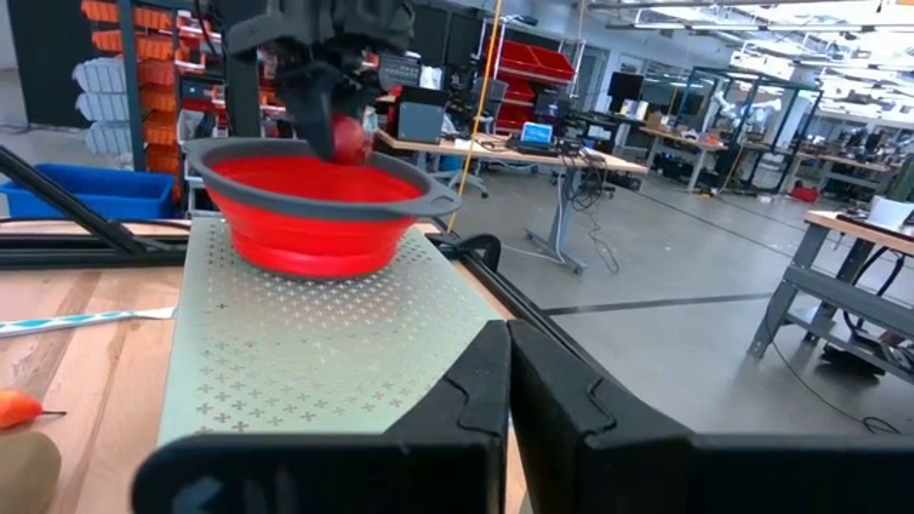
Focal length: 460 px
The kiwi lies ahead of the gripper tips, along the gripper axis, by 144 millimetres.
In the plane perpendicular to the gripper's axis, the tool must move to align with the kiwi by 304 millimetres left and 178 millimetres down.
